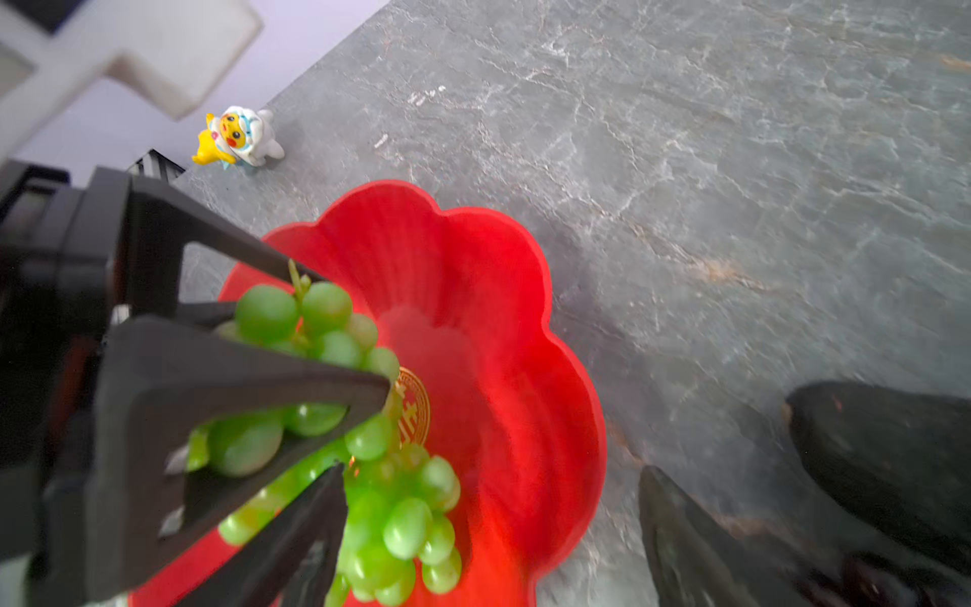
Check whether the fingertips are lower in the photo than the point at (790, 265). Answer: yes
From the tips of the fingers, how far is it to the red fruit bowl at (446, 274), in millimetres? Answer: 135 mm
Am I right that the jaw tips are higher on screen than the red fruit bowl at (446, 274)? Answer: no
